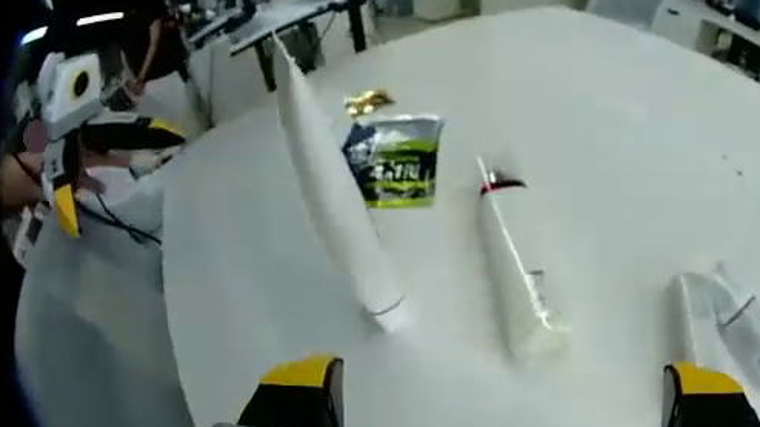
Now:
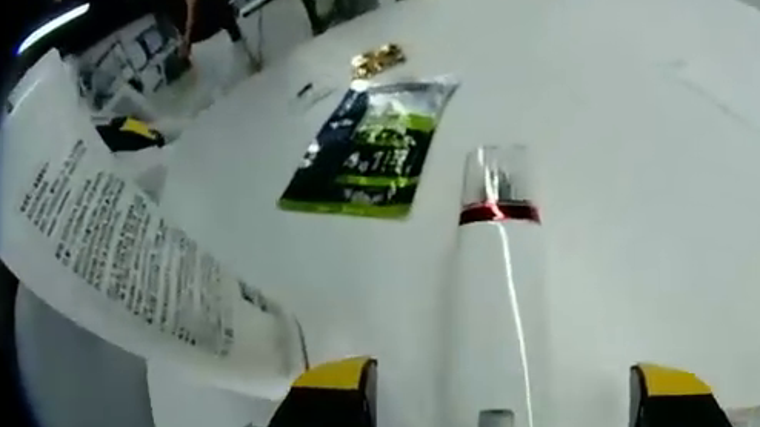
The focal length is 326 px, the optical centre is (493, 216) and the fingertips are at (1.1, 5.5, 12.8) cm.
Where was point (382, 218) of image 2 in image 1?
[413, 207]
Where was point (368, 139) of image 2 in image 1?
[385, 157]
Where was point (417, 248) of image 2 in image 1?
[445, 222]
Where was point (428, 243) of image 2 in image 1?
[452, 218]
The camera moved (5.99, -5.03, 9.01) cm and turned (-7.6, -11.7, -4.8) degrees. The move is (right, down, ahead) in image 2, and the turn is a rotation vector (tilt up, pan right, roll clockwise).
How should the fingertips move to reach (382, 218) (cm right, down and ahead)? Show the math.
Same point in image 1: (413, 207)
Lens distortion: small
With the camera's turn undone = (413, 207) rotated by (7.6, 11.7, 4.8) degrees = (483, 160)
Shift in x = 483 − 382 = 101 px
Pixels from centre = 483 − 493 = -10 px
Depth = (focal length × move right − pixels from centre × move ahead) / shift = (326 × 5.99 − (-10) × 9.01) / 101 = (1952.74 − (-90.1)) / 101 = 2042.84 / 101 = 20.2 cm
Right of the camera ≈ -7.2 cm
Down from the camera ≈ 0.2 cm
Offset = (right, down, depth) − fingertips = (-7.2, 0.2, 20.2) − (1.1, 5.5, 12.8) = (-8.3, -5.3, 7.4) cm
Is that point where the fingertips would close? no
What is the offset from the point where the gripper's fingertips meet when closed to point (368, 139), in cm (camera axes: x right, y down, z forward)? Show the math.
Same point in image 1: (385, 157)
Lens distortion: small
With the camera's turn undone = (385, 157) rotated by (7.6, 11.7, 4.8) degrees = (460, 108)
Shift in x = 460 − 368 = 92 px
Pixels from centre = 460 − 493 = -33 px
Depth = (focal length × move right − pixels from centre × move ahead) / shift = (326 × 5.99 − (-33) × 9.01) / 92 = (1952.74 − (-297.33)) / 92 = 2250.07 / 92 = 24.5 cm
Right of the camera ≈ -10.1 cm
Down from the camera ≈ -6.3 cm
Offset = (right, down, depth) − fingertips = (-10.1, -6.3, 24.5) − (1.1, 5.5, 12.8) = (-11.2, -11.8, 11.7) cm
Is that point where the fingertips would close? no
